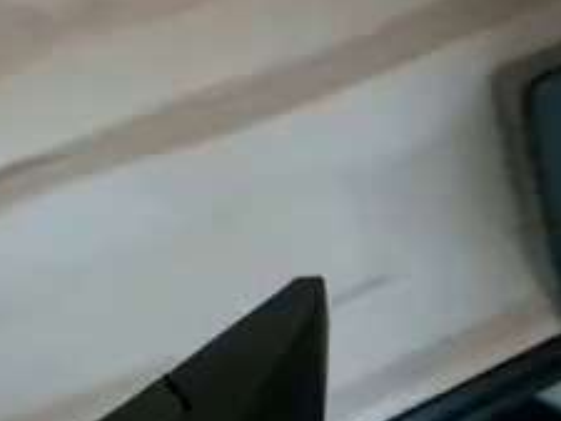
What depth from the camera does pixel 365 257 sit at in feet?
0.905

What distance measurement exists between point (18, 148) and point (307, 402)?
0.172 metres

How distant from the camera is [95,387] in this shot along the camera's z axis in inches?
10.62

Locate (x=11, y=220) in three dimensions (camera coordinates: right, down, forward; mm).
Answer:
(-77, 3, 244)

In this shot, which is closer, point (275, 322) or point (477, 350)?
point (275, 322)

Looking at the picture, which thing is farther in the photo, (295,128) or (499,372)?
(499,372)

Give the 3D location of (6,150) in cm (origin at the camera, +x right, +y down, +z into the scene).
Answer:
(-7.6, -1.7, 23.7)

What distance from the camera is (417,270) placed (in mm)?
282

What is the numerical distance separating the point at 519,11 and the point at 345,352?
13.2 cm

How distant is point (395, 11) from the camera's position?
0.811ft

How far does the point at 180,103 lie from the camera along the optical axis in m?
0.243

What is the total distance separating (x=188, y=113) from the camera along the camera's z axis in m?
0.244

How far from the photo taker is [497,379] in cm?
30.7

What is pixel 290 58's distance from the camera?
24.5 cm

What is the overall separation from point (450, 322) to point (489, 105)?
8.2cm

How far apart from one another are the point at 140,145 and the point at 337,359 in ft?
0.341

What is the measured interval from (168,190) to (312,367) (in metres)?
0.167

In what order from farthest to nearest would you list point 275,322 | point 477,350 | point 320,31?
point 477,350 → point 320,31 → point 275,322

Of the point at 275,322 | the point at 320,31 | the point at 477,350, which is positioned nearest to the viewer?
the point at 275,322

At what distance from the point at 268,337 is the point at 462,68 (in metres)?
0.193

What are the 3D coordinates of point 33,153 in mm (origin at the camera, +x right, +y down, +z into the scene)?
(-69, -17, 239)

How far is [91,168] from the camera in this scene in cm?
24.4
